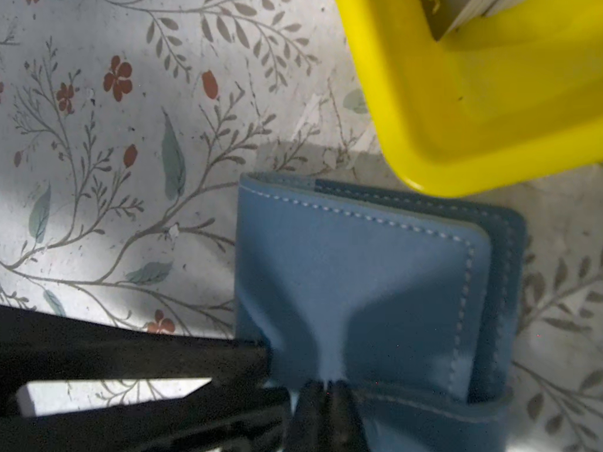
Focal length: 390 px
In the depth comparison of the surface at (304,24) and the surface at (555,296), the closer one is the surface at (555,296).
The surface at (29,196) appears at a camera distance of 0.20 meters.
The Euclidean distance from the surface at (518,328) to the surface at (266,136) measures 0.09 meters.
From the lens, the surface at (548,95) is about 0.08 meters away.
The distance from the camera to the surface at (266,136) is 0.13 meters.
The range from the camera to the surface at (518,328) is 0.10 meters.
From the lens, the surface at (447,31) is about 0.08 meters away.
